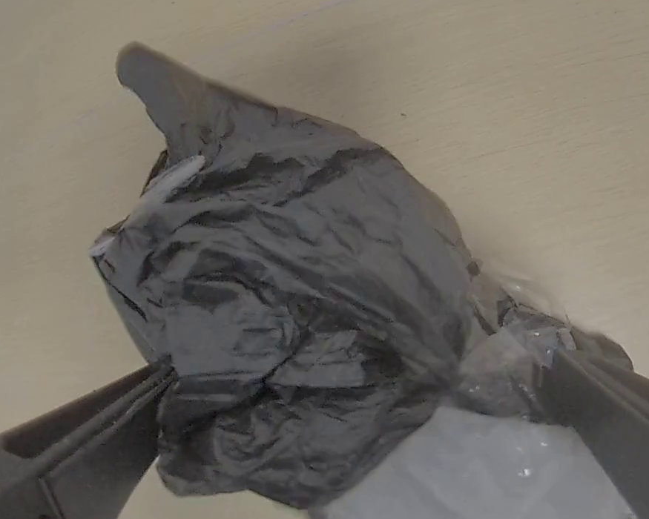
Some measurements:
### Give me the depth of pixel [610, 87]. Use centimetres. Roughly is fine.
11 cm

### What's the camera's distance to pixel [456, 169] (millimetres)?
129 mm

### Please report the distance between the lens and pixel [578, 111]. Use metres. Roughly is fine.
0.12 m

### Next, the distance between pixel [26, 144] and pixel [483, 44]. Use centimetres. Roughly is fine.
27 cm

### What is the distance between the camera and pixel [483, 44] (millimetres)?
128 mm

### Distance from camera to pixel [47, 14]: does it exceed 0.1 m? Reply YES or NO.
YES

